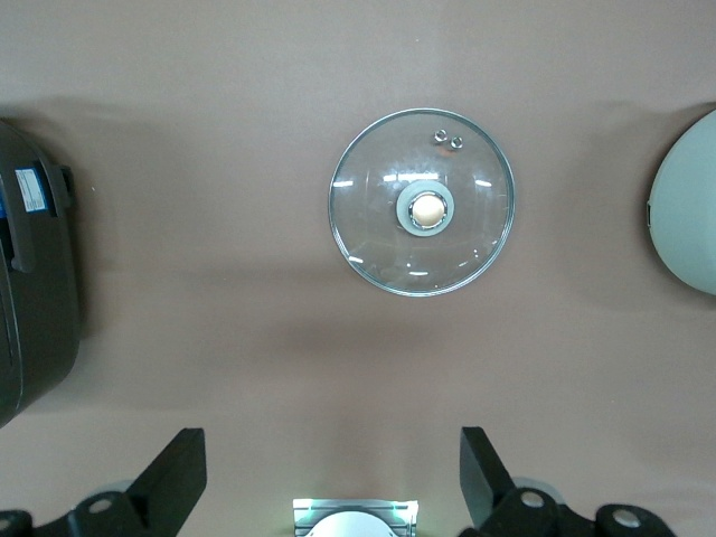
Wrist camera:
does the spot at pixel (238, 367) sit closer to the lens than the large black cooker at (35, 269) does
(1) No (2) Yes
(1)
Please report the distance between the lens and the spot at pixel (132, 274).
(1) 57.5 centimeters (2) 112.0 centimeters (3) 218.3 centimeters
(1)
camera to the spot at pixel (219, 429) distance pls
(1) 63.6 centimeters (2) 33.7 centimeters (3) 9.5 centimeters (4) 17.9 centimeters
(1)
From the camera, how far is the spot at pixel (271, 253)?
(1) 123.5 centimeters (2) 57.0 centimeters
(2)
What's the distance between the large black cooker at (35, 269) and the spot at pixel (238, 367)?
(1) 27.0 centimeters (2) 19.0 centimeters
(1)
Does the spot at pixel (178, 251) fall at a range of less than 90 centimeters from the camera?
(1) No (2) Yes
(2)
